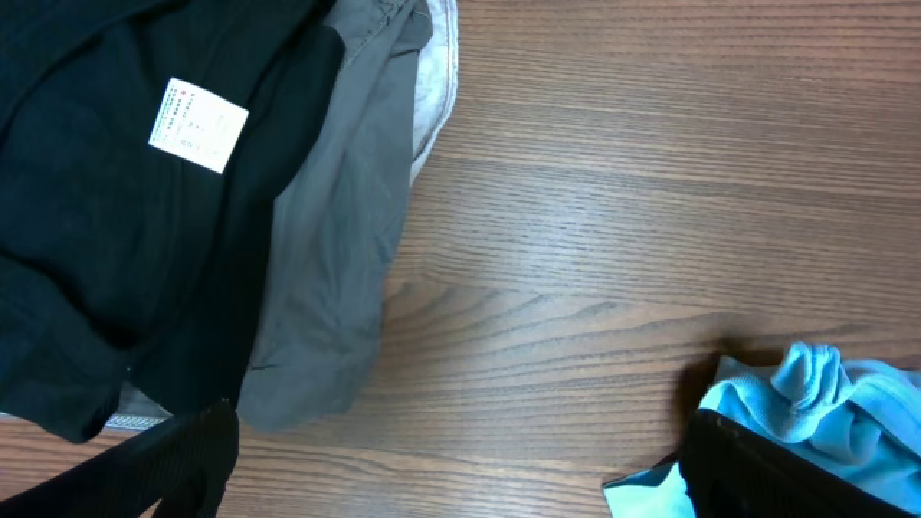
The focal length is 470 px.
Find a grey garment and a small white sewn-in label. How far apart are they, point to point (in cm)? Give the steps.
Grey garment: at (340, 207), depth ≈ 24.1 cm
Small white sewn-in label: at (199, 123), depth ≈ 17.4 cm
Offset across the image ≈ 4.3 cm
Depth offset = 24.1 − 17.4 = 6.7 cm
Total distance = √(offset across the image² + depth offset²) = √(4.3² + 6.7²) = 8.0 cm
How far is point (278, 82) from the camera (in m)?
0.188
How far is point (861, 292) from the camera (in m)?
0.338
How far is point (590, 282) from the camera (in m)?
0.332
